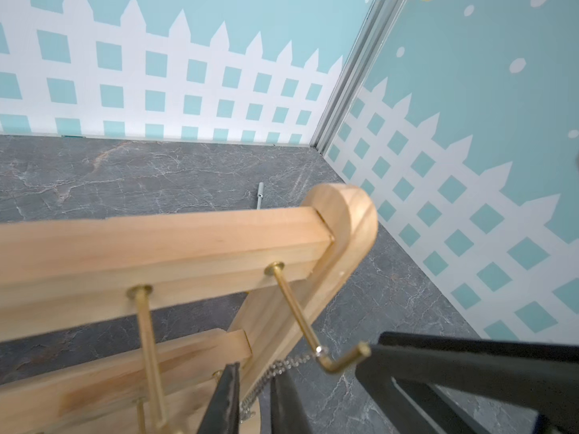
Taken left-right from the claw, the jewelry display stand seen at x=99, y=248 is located 3.5 centimeters left.
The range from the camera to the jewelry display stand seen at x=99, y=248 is 6.0 centimeters.
